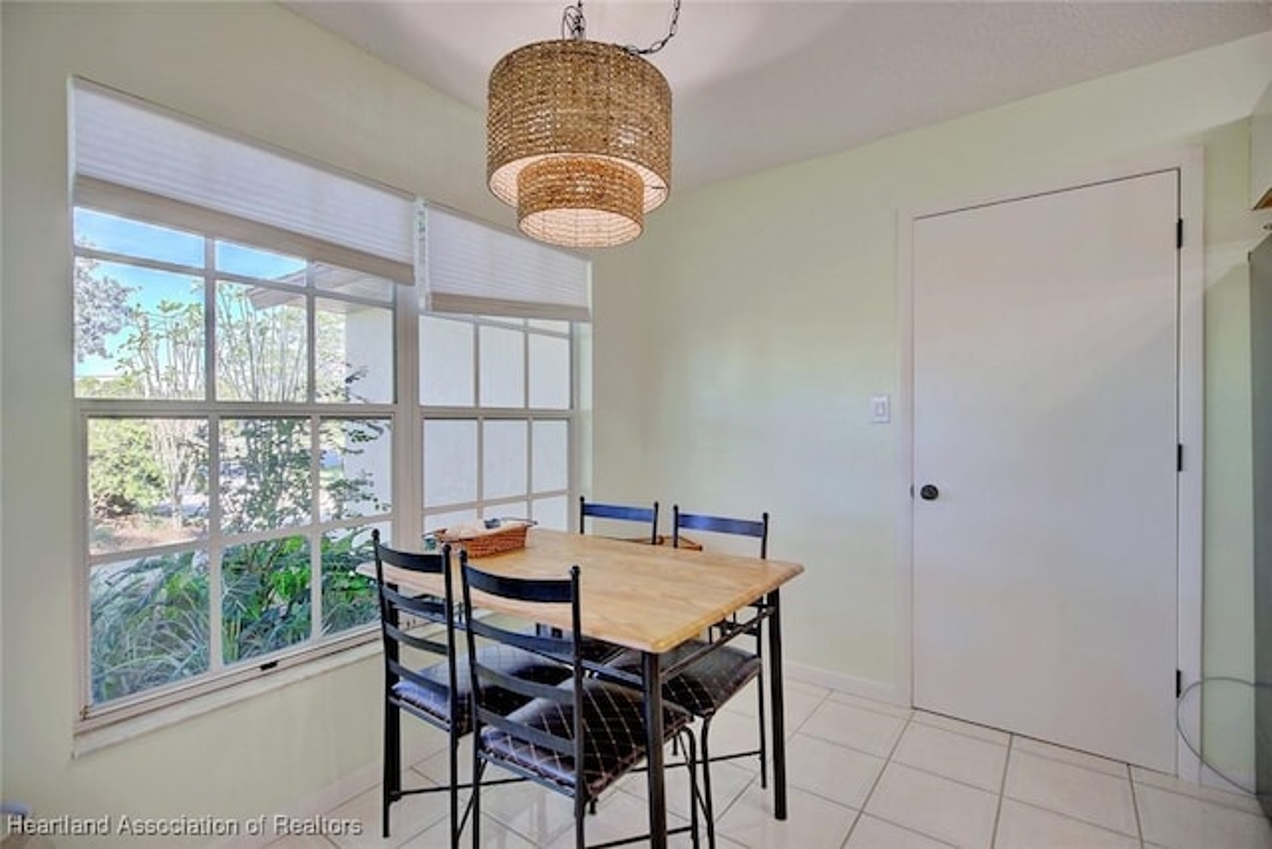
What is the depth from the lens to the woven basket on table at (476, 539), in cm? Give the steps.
Edge pixels: (432, 536), (533, 525)
True size parallel to the image plane ≈ 32.9 cm
Size in the image = √((533 − 432)² + (536 − 525)²) = 102 px
Focal length ≈ 580 px
Distance = focal length × true size ÷ size in the image = 580 × 32.9 ÷ 102 = 187.1 cm
